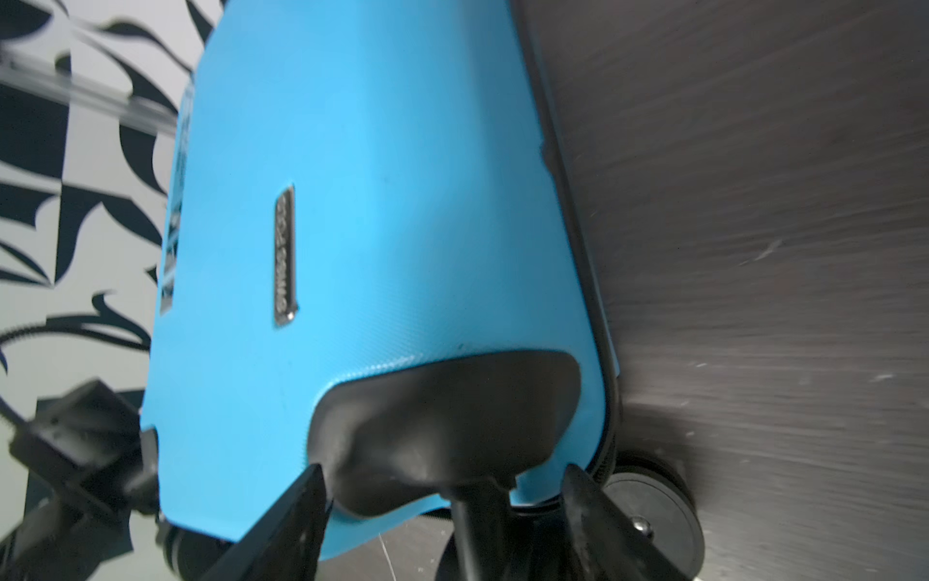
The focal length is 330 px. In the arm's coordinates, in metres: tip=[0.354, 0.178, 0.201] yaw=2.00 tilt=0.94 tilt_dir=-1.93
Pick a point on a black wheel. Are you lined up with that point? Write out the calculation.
Black wheel: pixel (646, 495)
Spot straight below the gripper: (626, 397)
Offset right in the image ~ 0.014 m
Offset up in the image ~ -0.049 m
Image right, in the arm's axes = (cos(yaw), sin(yaw)) = (cos(2.00), sin(2.00)) = (-0.416, 0.909)
Image up, in the arm's axes = (-sin(yaw), cos(yaw)) = (-0.909, -0.416)
Move = offset right * image right + offset up * image up = 0.014 * (-0.416, 0.909) + (-0.049) * (-0.909, -0.416) = (0.039, 0.033) m
Target = tip + move = (0.354, 0.178) + (0.039, 0.033) = (0.393, 0.211) m
Length of the move = sqrt(0.039**2 + 0.033**2) = 0.051 m
Lined up (within 0.02 m)? 0.051 >= 0.02, so no
